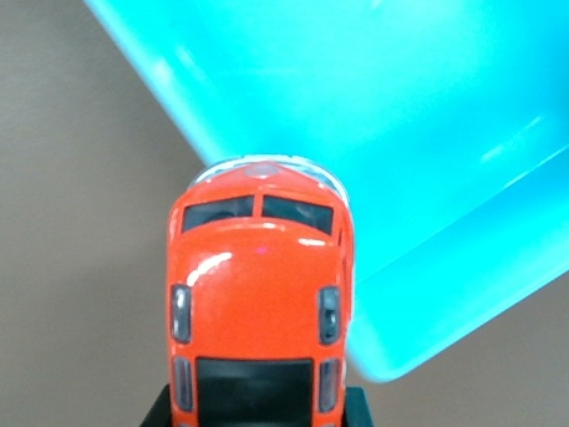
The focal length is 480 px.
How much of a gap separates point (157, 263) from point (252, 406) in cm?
23.1

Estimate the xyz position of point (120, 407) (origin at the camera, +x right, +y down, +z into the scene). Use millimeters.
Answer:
(-123, 145, 355)

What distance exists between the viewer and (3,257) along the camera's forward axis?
321 millimetres

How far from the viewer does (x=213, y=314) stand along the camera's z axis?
4.33 inches

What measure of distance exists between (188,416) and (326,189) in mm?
66

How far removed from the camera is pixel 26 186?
1.019 feet

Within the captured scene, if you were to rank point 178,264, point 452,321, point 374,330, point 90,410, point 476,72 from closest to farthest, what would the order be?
point 178,264 → point 452,321 → point 374,330 → point 476,72 → point 90,410

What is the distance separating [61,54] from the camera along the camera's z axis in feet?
0.96

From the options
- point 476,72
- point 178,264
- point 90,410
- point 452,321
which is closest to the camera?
point 178,264

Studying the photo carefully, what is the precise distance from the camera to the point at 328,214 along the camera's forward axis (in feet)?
0.39

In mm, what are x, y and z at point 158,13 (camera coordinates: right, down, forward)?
(-73, -116, 286)

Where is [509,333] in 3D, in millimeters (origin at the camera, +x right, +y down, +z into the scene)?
(174, 92, 361)

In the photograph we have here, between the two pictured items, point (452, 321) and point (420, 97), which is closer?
point (452, 321)

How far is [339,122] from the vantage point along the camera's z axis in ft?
1.03

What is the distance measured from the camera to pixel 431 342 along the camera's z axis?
9.69 inches

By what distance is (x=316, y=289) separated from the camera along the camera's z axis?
4.35 inches

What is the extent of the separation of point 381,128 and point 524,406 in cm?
25.9

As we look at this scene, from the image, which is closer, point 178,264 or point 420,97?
point 178,264

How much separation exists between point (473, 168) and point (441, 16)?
10.0 cm

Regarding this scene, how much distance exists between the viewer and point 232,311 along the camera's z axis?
110mm

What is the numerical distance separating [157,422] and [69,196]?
22.1 centimetres

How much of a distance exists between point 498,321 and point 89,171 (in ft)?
1.02

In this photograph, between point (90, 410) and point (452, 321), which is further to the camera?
point (90, 410)
